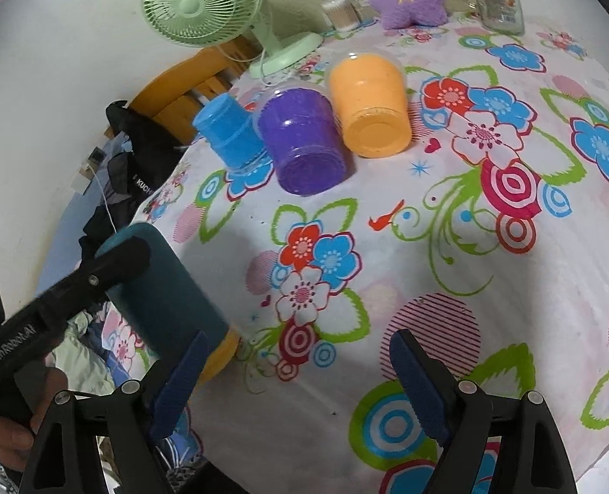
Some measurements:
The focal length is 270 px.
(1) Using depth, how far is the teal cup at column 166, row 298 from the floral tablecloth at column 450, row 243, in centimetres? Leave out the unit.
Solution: 17.7
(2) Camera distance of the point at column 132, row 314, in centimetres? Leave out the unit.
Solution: 13.3
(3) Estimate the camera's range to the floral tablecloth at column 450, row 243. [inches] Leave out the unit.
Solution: 5.9
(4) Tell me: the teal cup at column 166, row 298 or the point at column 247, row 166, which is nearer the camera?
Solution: teal cup at column 166, row 298
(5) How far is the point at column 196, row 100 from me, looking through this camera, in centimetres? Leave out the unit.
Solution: 74.6
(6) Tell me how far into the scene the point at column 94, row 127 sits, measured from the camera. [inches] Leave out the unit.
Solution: 37.2
